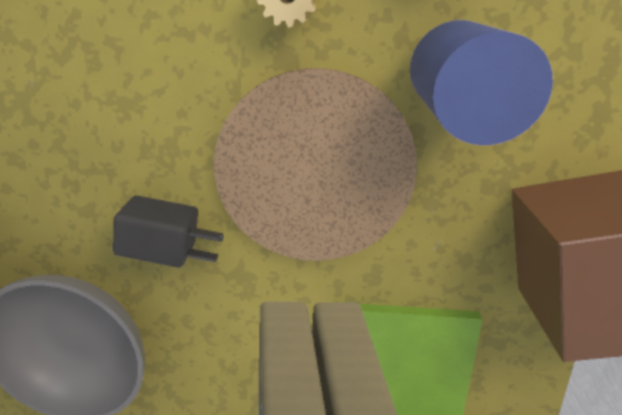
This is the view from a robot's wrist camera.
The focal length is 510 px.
Input: Relative to the gripper, is the coaster located at (316, 163) on the left? Return a boolean.
Output: false
Input: Do you know how far the fingertips are from the bowl located at (61, 347) in centimetres? Leave out the unit.
Output: 27.3
Input: What about the charger, within 30 cm of the jaw tips? Return a boolean.
Output: true
Input: Forward distance along the tool axis, fingertips to the cylinder in centimetres? Leave out the unit.
Output: 10.0
Input: From the tips of the fingers, how far forward along the approach axis is the tile located at (425, 359) in centimetres? Leave out the unit.
Output: 15.3
Input: Estimate the distance from the fingertips to the point at (445, 243). Use centimetres. Leave out the unit.
Output: 19.1
Input: Distance from the jaw tips to the coaster located at (316, 163) along the approach axis in centimetres? Leave out the unit.
Output: 16.3
